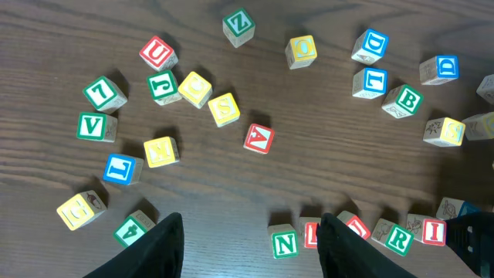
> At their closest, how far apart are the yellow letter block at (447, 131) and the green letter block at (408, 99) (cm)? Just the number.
3.2
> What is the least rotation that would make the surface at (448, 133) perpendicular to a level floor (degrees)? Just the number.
88
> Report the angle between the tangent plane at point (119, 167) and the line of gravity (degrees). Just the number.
90
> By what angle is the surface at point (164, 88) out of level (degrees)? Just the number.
1
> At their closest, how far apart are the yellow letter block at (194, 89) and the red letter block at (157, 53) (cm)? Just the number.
3.0
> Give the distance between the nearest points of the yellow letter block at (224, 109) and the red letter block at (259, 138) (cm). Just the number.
1.7
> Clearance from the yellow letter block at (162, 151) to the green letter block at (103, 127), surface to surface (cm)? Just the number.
4.3
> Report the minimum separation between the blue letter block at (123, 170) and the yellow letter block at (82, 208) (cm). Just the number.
2.5
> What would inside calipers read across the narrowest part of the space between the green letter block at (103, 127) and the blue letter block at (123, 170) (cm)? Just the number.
1.7
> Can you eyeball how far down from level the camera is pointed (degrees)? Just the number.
84
